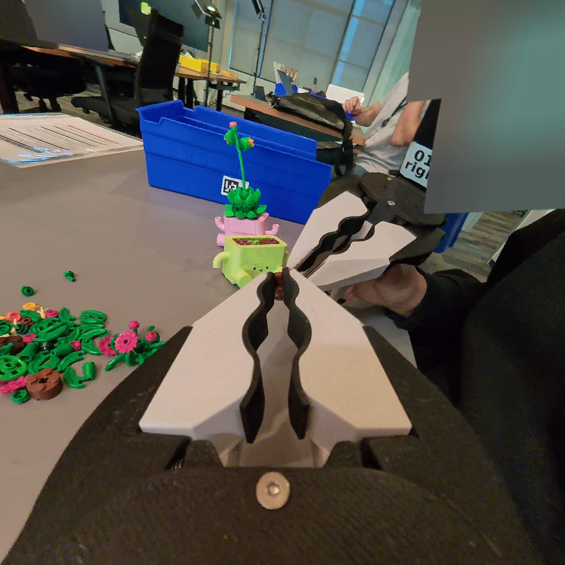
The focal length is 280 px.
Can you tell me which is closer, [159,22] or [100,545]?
[100,545]

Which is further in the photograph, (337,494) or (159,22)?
(159,22)

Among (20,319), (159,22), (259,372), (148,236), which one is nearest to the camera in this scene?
(259,372)

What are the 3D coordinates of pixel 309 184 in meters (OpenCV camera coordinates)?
(0.040, -0.149, 0.445)

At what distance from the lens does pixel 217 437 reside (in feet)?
0.209

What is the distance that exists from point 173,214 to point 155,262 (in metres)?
0.120

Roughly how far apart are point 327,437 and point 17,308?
0.256 metres

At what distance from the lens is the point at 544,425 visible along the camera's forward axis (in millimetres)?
169

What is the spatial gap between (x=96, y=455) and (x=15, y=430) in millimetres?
147

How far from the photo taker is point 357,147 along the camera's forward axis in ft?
5.515

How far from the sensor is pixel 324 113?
1.477 metres

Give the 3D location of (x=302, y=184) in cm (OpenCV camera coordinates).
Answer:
(3.0, -14.9, 44.5)

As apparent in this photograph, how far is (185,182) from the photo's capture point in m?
0.448

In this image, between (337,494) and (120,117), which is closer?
(337,494)

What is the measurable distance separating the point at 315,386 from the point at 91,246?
310mm

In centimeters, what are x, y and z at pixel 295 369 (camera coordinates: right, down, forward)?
(0.4, 2.5, 7.8)

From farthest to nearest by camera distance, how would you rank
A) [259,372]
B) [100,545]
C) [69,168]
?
[69,168] → [259,372] → [100,545]

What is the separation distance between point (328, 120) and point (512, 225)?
162.08 inches

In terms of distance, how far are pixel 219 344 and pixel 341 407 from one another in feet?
0.132

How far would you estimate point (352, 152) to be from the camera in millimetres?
1540

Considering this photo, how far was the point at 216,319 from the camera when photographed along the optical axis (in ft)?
0.317

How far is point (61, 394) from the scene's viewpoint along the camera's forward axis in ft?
0.550

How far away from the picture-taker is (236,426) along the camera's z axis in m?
0.067
